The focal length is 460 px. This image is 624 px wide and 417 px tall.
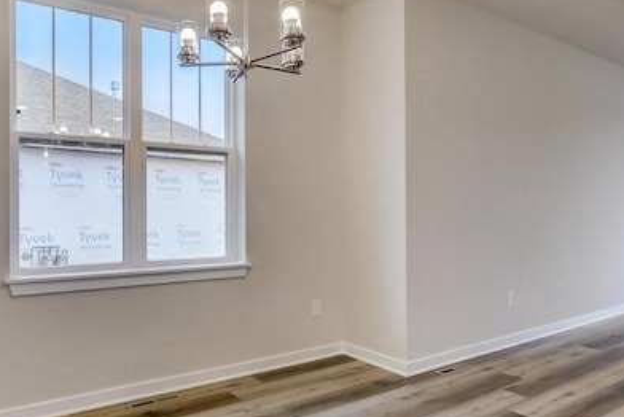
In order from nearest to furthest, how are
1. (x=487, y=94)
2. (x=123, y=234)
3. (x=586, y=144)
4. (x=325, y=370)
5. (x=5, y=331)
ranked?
(x=5, y=331) < (x=123, y=234) < (x=325, y=370) < (x=487, y=94) < (x=586, y=144)

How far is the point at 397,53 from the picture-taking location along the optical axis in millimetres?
3447

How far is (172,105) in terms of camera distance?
3.04m

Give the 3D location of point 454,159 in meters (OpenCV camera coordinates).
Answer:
(1.05, -0.37, 3.76)

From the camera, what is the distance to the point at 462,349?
3797mm

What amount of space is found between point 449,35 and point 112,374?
339 centimetres

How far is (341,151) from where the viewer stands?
12.6ft

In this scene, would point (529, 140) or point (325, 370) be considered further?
point (529, 140)

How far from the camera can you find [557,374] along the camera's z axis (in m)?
3.54

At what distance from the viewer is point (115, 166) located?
277 centimetres

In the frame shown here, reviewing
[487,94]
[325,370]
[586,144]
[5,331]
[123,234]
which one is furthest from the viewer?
[586,144]

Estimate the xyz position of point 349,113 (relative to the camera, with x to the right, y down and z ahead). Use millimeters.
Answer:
(270, -752, 3803)

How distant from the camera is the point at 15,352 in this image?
2295 mm

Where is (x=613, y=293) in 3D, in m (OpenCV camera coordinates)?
(3.16, 0.92, 5.53)

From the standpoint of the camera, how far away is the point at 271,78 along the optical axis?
11.1 feet

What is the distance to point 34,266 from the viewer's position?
2439mm

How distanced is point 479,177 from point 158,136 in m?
2.54

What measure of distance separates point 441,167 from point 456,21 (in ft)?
3.76

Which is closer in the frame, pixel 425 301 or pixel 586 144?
pixel 425 301

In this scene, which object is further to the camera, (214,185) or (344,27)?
(344,27)

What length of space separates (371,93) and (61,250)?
8.10 ft

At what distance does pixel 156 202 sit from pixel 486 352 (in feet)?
9.40

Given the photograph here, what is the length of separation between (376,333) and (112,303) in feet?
6.45
